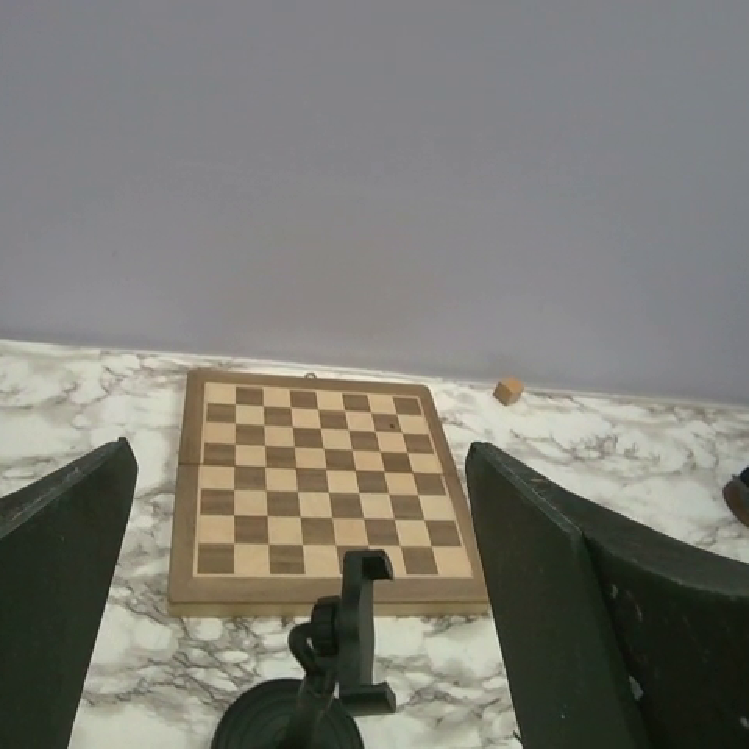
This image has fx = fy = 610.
Prompt: Is the black clamp stand located at (295,724) leftwards compared to the claw?
Response: Yes.

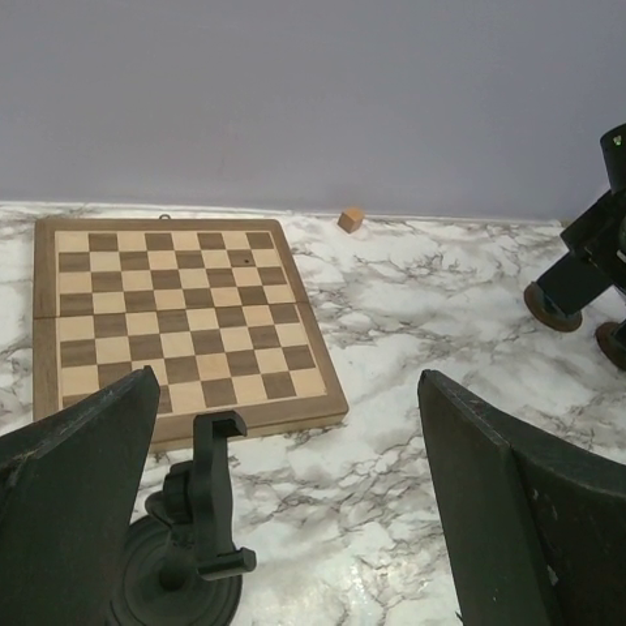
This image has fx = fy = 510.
Prompt: Is the black clamp stand located at (172,566) leftwards compared to the claw?
Response: Yes.

